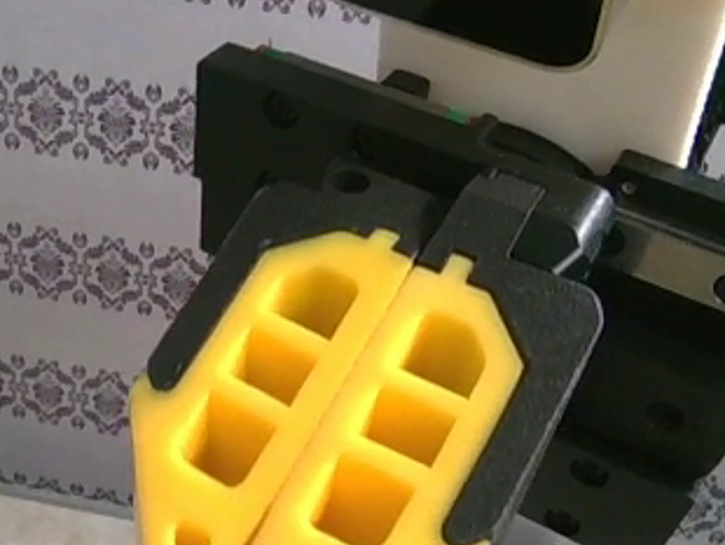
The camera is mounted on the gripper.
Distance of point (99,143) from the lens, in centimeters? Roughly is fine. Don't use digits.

Seventy-four centimetres

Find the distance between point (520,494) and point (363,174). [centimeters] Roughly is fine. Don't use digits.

Six centimetres

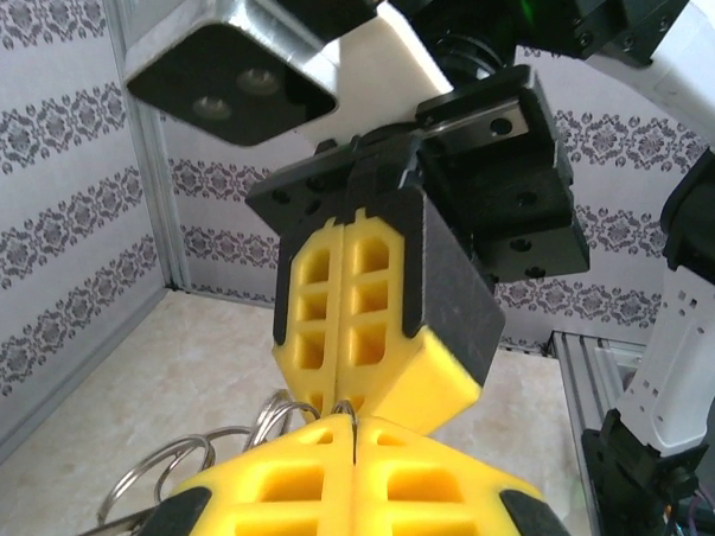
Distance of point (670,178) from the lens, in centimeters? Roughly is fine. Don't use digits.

Sixty-five centimetres

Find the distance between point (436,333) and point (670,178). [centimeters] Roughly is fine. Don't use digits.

Seventy centimetres

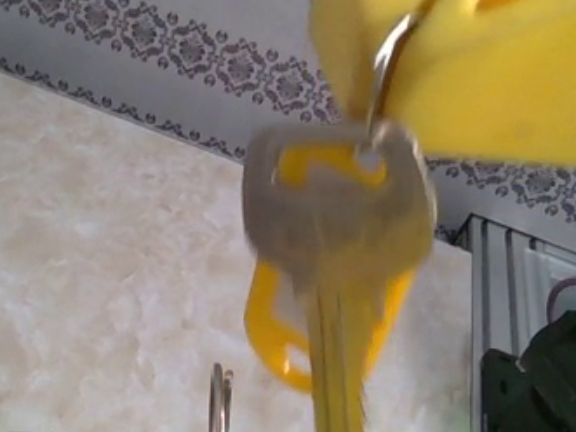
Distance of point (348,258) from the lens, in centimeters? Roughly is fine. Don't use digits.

Nine centimetres

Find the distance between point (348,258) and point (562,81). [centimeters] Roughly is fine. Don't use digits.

Three centimetres

